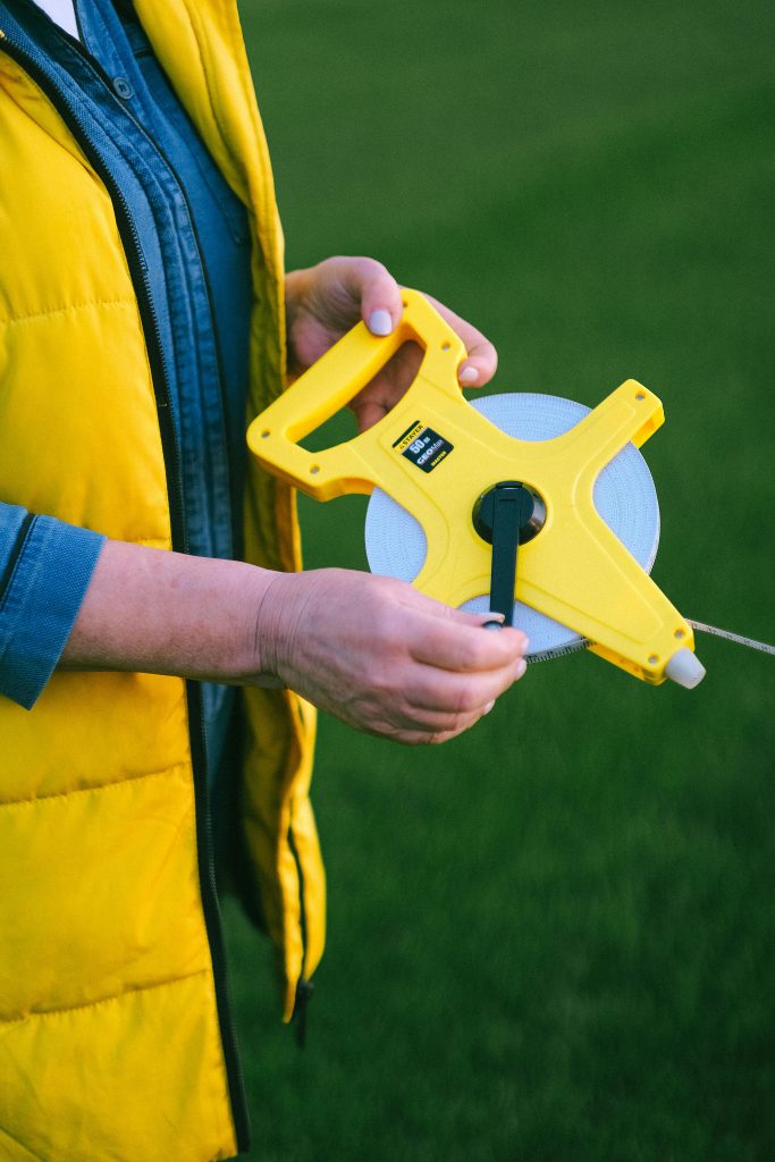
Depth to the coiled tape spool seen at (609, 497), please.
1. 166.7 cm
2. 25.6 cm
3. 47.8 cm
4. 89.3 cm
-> 4
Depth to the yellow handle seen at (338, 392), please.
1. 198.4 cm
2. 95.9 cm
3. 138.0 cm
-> 2
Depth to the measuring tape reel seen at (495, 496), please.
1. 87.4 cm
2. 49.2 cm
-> 1
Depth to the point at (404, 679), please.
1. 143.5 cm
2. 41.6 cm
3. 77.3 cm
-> 3
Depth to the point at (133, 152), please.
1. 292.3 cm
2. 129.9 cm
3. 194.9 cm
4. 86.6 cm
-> 4
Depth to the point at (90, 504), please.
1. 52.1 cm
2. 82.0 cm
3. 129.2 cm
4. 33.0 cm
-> 2
